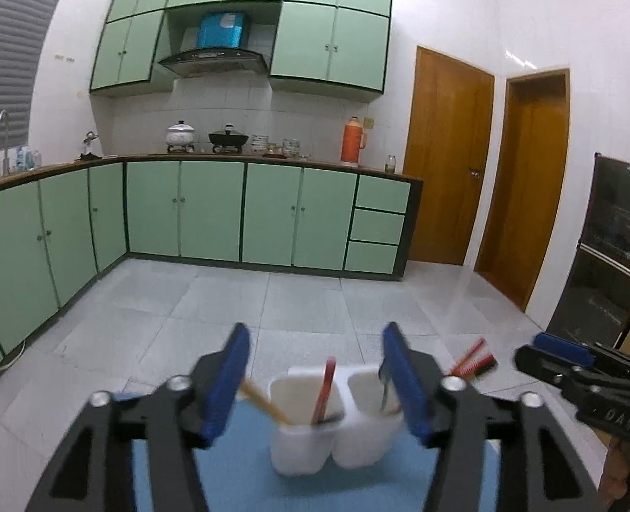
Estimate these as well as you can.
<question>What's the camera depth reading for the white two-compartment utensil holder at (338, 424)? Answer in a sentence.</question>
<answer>Looking through the camera, the white two-compartment utensil holder at (338, 424) is about 0.23m away.</answer>
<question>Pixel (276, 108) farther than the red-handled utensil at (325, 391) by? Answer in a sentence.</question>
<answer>The camera's distance to pixel (276, 108) is greater than its distance to the red-handled utensil at (325, 391) by 1.95m.</answer>
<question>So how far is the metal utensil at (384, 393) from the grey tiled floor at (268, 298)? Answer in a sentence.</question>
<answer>The metal utensil at (384, 393) and the grey tiled floor at (268, 298) sit about 1.44m from each other.</answer>
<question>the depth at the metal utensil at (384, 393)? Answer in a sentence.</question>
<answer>The distance between the lens and the metal utensil at (384, 393) is 0.29m.</answer>
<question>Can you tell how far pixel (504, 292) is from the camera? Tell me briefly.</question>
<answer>Pixel (504, 292) has a depth from the camera of 2.18m.</answer>
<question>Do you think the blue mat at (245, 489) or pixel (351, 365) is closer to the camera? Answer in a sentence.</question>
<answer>When the blue mat at (245, 489) and pixel (351, 365) are compared by distance to the camera, the closer is the blue mat at (245, 489).</answer>
